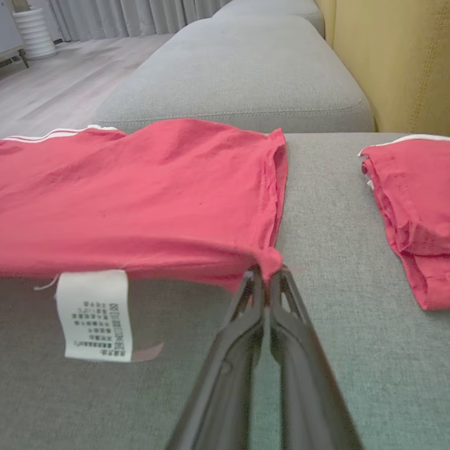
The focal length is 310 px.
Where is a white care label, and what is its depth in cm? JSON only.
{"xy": [90, 291], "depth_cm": 10.2}
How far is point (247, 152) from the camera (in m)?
0.314
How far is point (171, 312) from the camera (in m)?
0.187
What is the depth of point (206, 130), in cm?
33.4
